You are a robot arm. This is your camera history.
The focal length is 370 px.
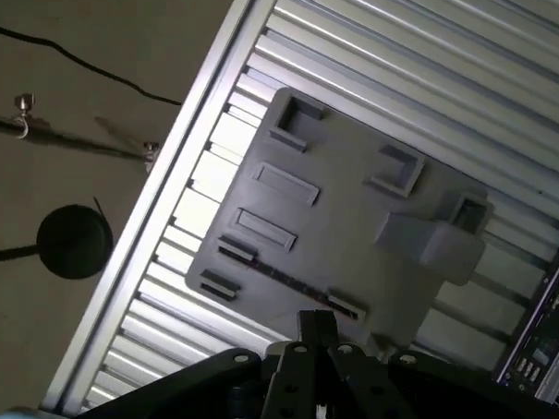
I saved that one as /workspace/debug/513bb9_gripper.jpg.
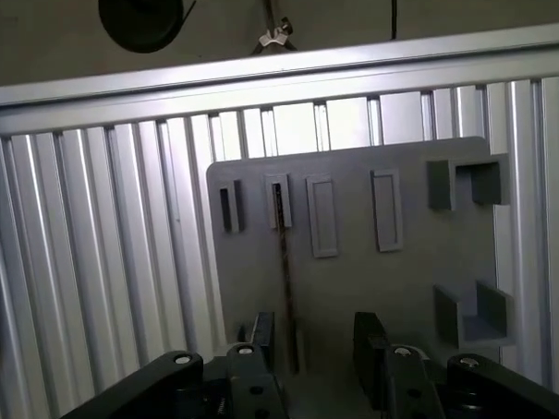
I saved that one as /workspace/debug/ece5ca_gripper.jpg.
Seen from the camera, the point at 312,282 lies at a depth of 27.1 cm.
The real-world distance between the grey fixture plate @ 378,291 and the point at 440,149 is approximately 11.3 cm.
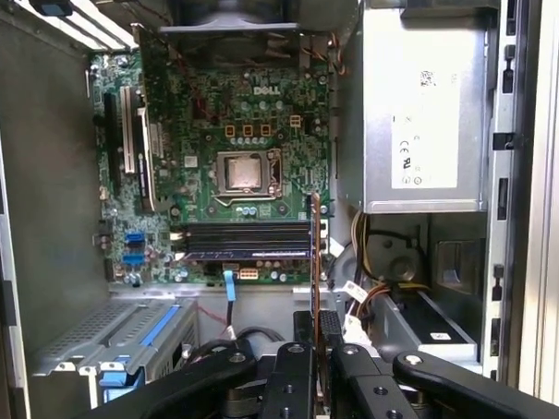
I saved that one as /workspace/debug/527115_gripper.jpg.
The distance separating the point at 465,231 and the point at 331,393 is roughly 20.1 cm.
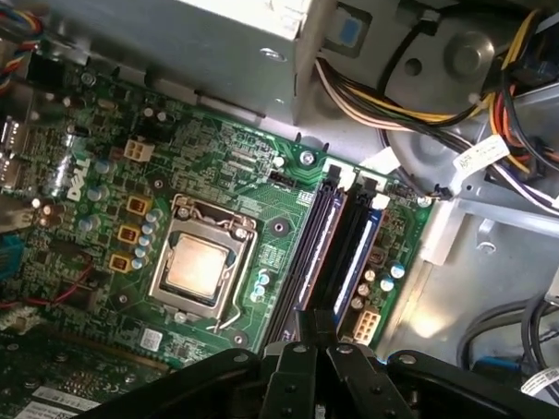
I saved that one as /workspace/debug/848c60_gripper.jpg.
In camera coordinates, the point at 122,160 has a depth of 21.3 cm.
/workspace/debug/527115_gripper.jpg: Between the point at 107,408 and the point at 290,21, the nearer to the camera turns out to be the point at 107,408.
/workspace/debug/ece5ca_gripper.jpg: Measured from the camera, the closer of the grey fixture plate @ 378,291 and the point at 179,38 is the grey fixture plate @ 378,291.
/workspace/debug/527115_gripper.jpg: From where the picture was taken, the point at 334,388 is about 11.0 cm away.
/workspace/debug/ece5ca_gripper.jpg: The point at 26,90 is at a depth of 27.1 cm.
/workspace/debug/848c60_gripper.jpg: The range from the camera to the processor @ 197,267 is 21.5 cm.
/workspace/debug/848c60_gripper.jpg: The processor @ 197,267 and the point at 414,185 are 13.4 cm apart.
